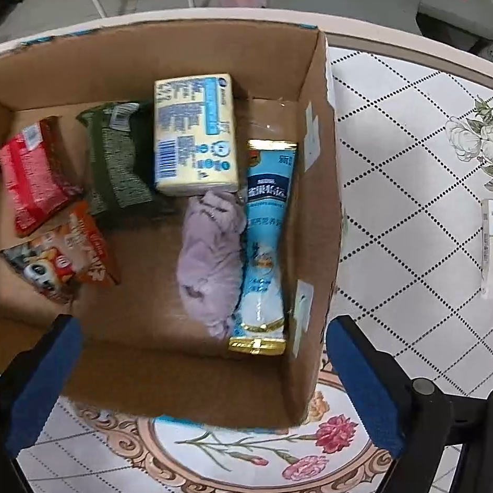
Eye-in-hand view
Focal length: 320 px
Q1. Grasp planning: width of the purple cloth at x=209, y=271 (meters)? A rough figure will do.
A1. 0.05 m.

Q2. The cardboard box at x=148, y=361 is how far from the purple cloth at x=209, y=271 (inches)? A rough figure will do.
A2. 4 in.

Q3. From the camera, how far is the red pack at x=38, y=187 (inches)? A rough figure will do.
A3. 10 in.

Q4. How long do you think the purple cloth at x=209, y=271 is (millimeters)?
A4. 96 mm.

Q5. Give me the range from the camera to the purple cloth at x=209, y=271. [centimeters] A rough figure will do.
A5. 22 cm.

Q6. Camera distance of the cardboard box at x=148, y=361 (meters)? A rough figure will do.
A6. 0.24 m.

